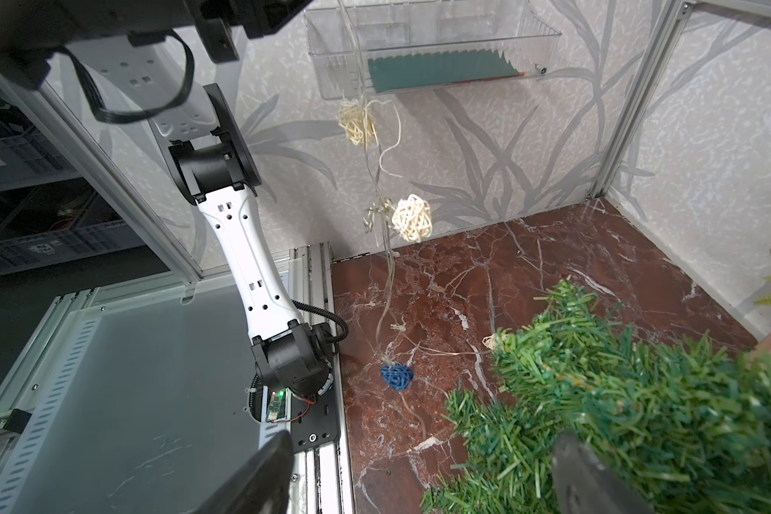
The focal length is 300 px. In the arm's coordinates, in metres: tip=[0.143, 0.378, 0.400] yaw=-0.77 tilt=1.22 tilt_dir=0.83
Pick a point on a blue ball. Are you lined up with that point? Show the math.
Blue ball: pixel (396, 377)
Where the gripper would land if it went straight down: below the picture
Offset right in the picture ≈ -0.068 m
Offset up in the picture ≈ 0.198 m
Picture right, in the arm's axes = (cos(yaw), sin(yaw)) = (cos(-0.77), sin(-0.77)) = (0.718, -0.696)
Picture up, in the arm's axes = (-sin(yaw), cos(yaw)) = (0.696, 0.718)
Move = offset right × picture right + offset up × picture up = -0.068 × (0.718, -0.696) + 0.198 × (0.696, 0.718) = (0.089, 0.189) m
New position = tip + move = (0.143, 0.378) + (0.089, 0.189) = (0.232, 0.567) m
Distance to move = √(0.089² + 0.189²) = 0.209 m
Lined up (within 0.02 m)? 0.209 ≥ 0.02, so no
